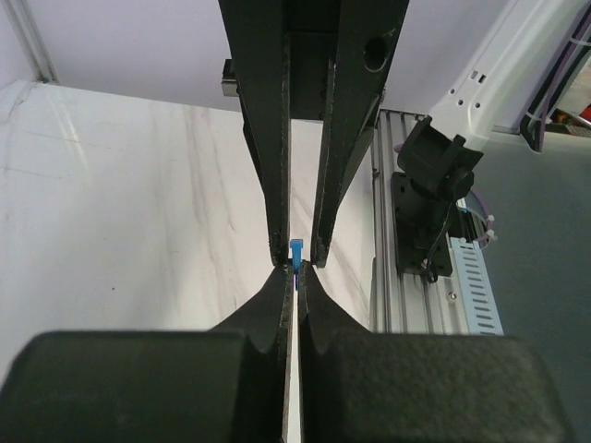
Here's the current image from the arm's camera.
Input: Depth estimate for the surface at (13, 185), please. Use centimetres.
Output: 51.2cm
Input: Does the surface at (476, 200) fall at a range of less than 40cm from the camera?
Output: No
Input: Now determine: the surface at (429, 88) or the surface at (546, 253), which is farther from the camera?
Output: The surface at (429, 88)
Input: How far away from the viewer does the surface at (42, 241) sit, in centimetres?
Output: 44.9cm
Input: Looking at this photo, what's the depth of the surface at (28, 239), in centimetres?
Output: 44.9cm
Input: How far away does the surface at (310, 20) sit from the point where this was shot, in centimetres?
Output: 12.2cm
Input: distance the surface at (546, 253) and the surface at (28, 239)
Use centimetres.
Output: 69.4cm
